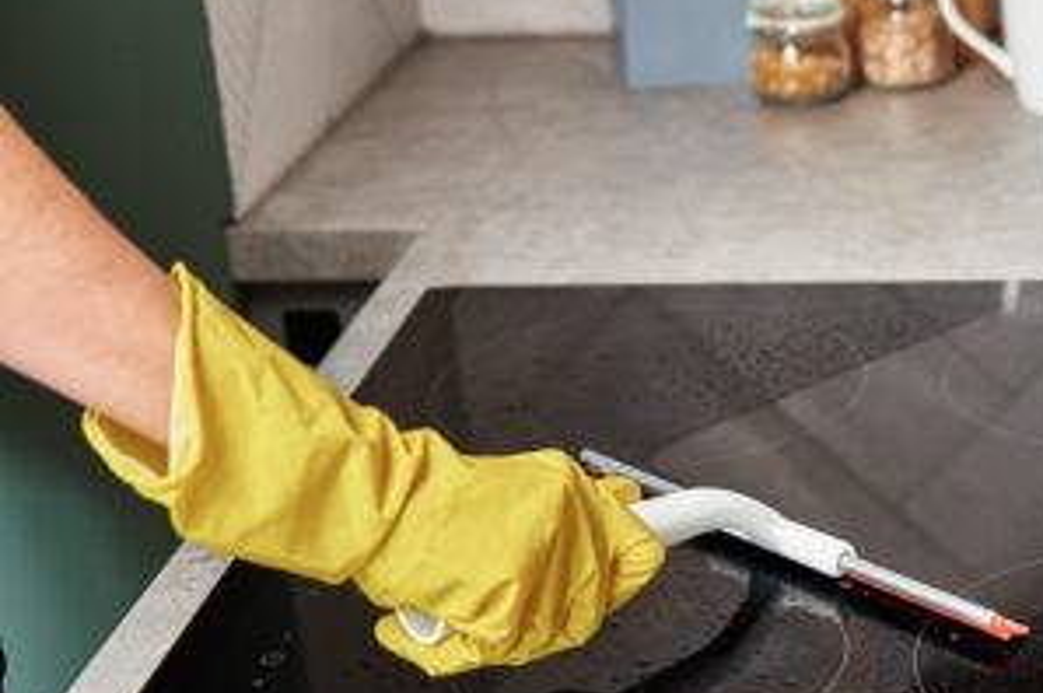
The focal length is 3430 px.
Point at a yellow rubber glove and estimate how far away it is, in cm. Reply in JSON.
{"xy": [379, 498], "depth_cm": 137.9}
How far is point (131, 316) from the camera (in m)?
1.327
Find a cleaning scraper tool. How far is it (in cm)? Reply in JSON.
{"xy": [761, 533], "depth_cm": 147.5}
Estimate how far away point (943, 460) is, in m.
1.561
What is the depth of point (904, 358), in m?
1.664
